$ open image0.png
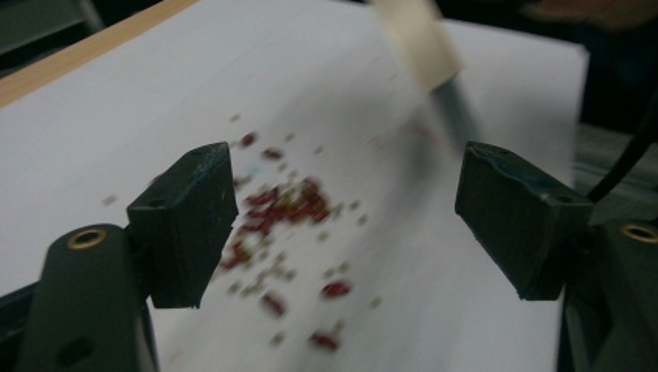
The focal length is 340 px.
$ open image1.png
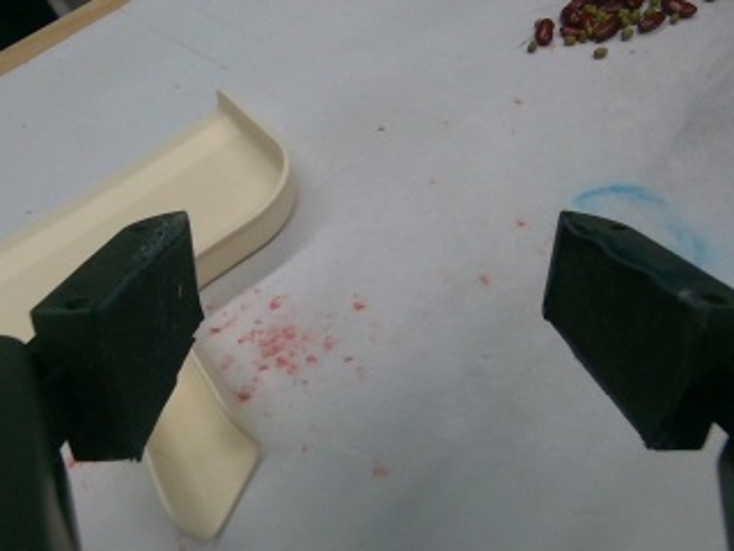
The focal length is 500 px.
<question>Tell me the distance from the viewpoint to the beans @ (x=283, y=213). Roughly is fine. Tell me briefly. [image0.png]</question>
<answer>I'd say 24 cm.</answer>
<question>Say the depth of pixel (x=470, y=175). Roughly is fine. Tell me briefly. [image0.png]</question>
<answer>10 cm.</answer>
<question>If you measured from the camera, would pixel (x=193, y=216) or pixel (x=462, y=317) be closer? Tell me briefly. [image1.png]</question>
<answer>Pixel (x=462, y=317) is closer to the camera.</answer>
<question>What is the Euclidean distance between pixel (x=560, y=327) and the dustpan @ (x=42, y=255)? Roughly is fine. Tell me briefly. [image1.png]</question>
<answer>roughly 23 cm</answer>
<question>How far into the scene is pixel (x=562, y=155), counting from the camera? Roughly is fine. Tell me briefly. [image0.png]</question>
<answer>I'd estimate 28 cm.</answer>
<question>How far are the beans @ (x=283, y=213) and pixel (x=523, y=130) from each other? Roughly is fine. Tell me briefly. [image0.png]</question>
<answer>That's roughly 22 cm.</answer>
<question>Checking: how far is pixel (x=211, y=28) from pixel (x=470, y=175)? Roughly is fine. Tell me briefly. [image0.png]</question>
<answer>Somewhere around 43 cm.</answer>
